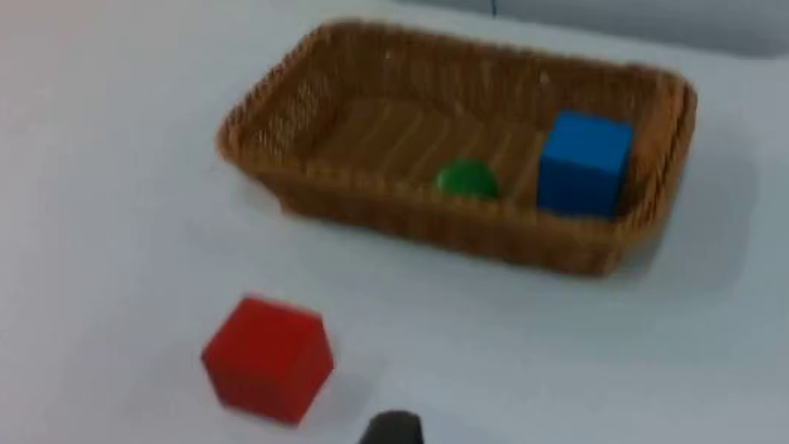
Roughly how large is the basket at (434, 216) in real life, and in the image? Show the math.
Physical size ≈ 29.8 cm
Edges: (232, 109), (679, 181)
Apparent size = √((679 - 232)² + (181 - 109)²) = 453 px
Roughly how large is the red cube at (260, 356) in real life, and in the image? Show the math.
Physical size ≈ 6.9 cm
Edges: (210, 341), (327, 377)
Apparent size = √((327 - 210)² + (377 - 341)²) = 122 px
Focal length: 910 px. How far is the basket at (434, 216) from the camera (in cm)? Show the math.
Distance = focal length · physical size / apparent size = 910 · 29.8 / 453 = 59.9 cm
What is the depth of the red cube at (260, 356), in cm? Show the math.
Distance = focal length · physical size / apparent size = 910 · 6.9 / 122 = 51.5 cm
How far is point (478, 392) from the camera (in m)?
0.51
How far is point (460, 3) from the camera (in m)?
0.87
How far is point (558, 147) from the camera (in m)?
0.56
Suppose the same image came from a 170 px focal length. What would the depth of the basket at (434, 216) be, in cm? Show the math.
Distance = focal length · physical size / apparent size = 170 · 29.8 / 453 = 11.2 cm
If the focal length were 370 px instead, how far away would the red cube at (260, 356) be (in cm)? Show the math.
Distance = focal length · physical size / apparent size = 370 · 6.9 / 122 = 20.9 cm
